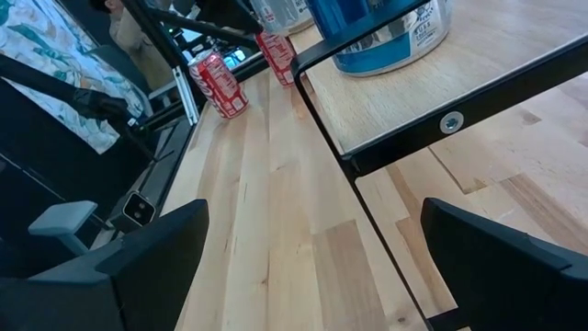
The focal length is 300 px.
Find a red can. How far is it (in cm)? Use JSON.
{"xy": [211, 74], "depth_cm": 52.8}
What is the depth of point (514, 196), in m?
0.211
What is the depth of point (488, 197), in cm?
21.9
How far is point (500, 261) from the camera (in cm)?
7.1
